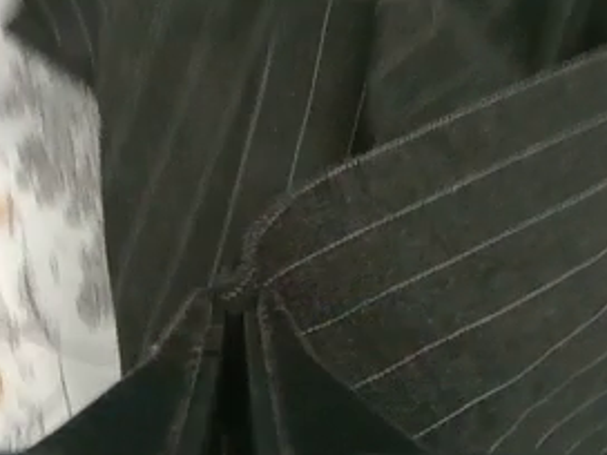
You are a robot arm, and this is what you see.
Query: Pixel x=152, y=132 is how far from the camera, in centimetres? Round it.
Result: That's 21 cm.
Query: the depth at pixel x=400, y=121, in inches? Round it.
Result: Looks like 8 in.
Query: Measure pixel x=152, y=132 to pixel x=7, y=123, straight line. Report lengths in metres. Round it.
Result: About 0.16 m, straight-line.
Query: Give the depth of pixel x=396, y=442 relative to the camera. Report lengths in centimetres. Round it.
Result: That's 9 cm.
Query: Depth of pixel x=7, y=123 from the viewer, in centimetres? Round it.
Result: Somewhere near 34 cm.
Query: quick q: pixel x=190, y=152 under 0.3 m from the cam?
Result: Yes.
